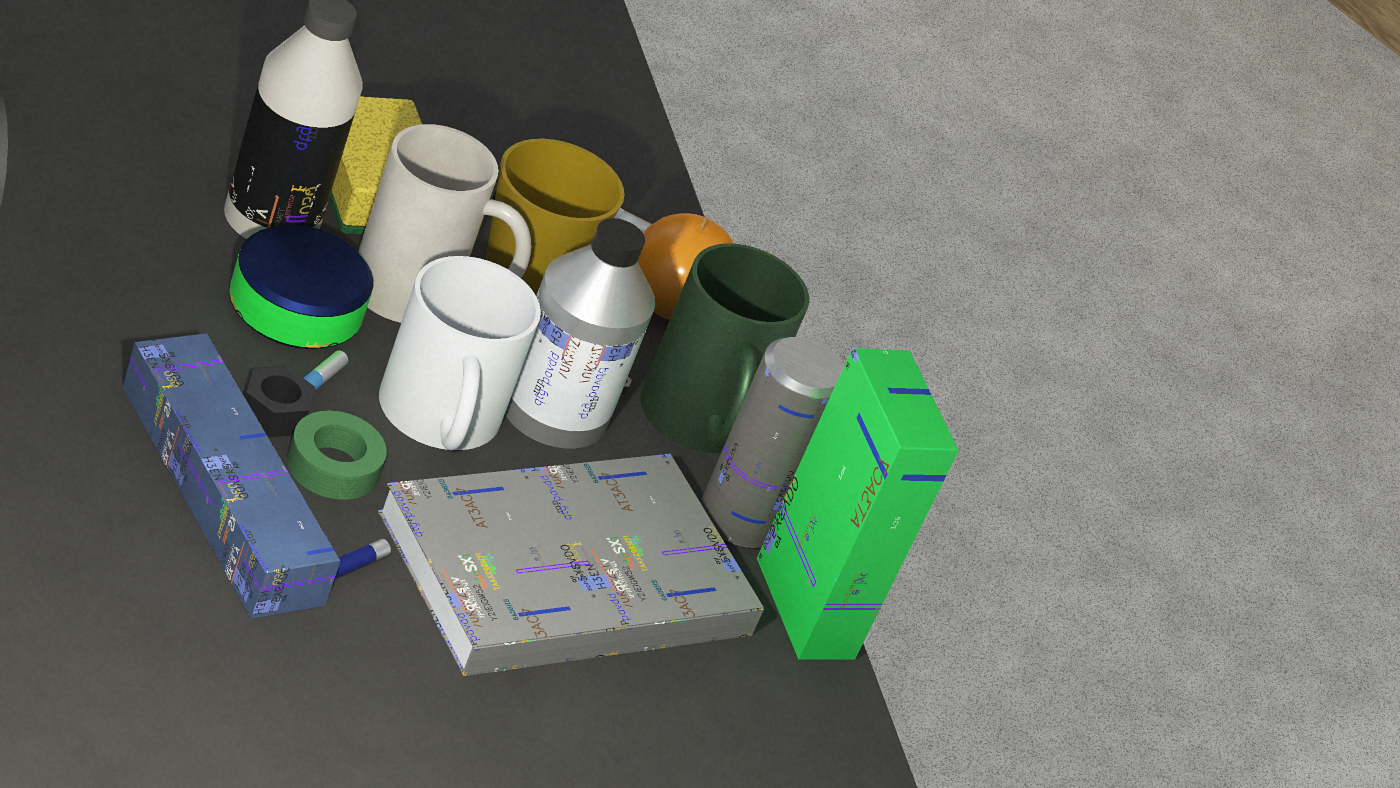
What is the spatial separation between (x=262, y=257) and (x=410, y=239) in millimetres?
91

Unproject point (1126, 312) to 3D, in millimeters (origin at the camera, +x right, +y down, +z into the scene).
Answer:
(471, -90, 3459)

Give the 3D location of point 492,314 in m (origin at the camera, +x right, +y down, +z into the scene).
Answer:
(-0.127, -0.049, 1.921)

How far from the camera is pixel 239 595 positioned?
1.75 meters

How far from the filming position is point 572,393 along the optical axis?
1.90m

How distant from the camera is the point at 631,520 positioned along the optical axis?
1.87 meters

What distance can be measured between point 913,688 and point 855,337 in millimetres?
502

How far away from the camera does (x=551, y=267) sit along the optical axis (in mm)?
1892

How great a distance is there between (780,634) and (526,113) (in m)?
0.50

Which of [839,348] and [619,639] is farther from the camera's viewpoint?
[839,348]

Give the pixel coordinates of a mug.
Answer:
(431,211)

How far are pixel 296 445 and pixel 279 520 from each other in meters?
0.09

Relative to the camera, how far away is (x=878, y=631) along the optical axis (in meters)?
2.94

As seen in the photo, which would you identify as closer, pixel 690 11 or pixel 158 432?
pixel 158 432

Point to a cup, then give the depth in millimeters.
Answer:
[552, 202], 2047 millimeters

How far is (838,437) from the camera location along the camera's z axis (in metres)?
1.82

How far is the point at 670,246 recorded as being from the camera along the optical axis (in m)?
2.02

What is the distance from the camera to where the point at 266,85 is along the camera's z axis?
192.8 centimetres

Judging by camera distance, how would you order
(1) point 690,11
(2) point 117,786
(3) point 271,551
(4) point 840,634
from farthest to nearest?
(1) point 690,11 > (4) point 840,634 > (3) point 271,551 > (2) point 117,786
